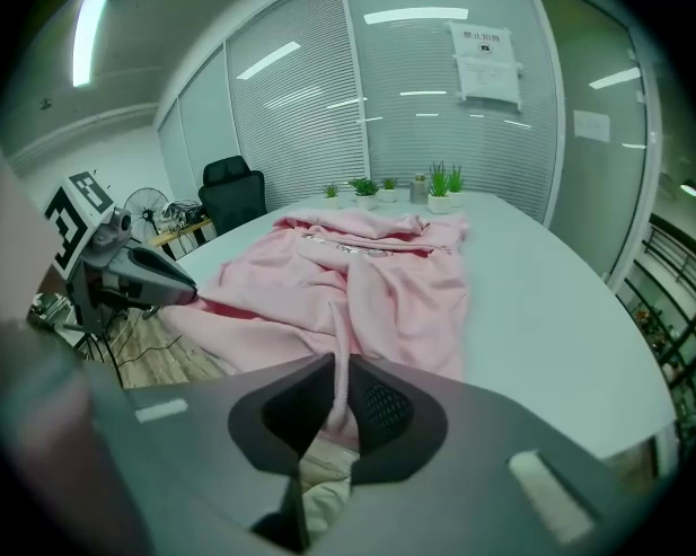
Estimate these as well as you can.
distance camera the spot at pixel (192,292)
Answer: 0.158 m
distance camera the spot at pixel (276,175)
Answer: 1.148 m
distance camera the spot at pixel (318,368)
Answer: 0.090 m
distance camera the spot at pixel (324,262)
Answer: 0.217 m
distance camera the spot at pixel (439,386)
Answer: 0.066 m
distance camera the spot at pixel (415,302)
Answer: 0.150 m
